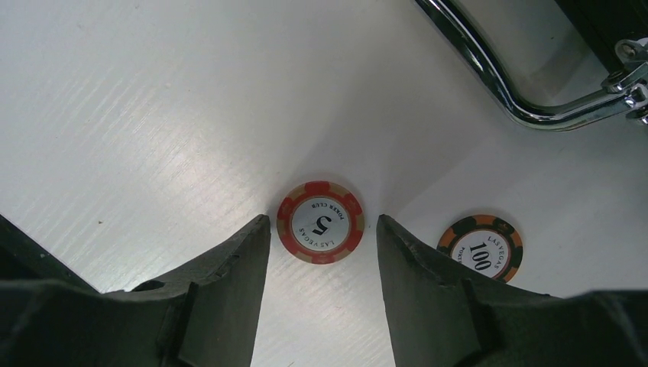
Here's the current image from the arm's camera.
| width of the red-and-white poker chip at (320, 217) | 4.0 cm |
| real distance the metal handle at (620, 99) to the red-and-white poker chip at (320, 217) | 11.8 cm |
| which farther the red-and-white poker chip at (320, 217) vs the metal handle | the red-and-white poker chip |
